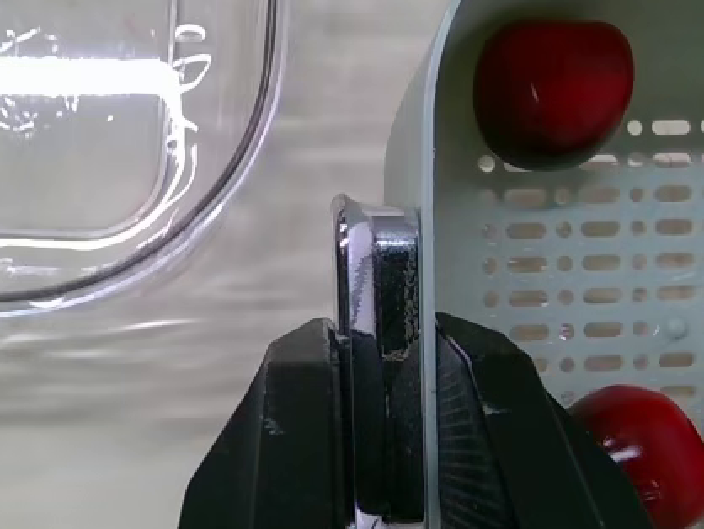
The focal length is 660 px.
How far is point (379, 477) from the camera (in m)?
0.080
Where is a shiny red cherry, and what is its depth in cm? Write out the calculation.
Position in the image: (635, 425)
Endpoints: (609, 387), (702, 516)
Apparent span = √((702 − 609)² + (516 − 387)²) = 159 px
Real span ≈ 2.9 cm
Distance = focal length × real span / apparent span = 660 × 2.9 / 159 = 12.0 cm
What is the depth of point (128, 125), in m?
0.161
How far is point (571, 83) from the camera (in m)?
0.120
